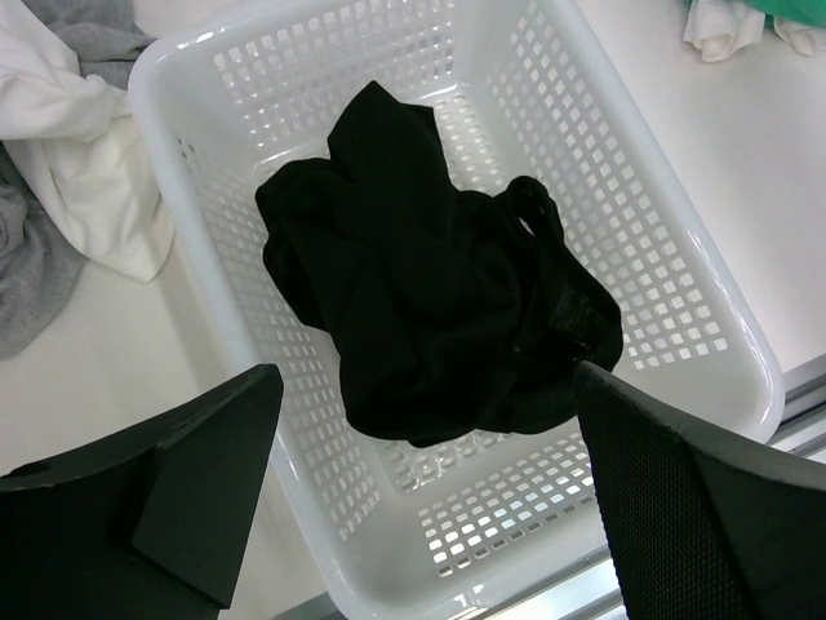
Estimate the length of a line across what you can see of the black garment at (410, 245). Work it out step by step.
Actual size ≈ 23.6 cm
Edges: (336, 124), (525, 432)
Size in pixels = √((525 − 336)² + (432 − 124)²) = 361 px
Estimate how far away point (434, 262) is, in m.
0.277
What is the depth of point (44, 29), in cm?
33.4
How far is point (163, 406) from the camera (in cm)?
34.9
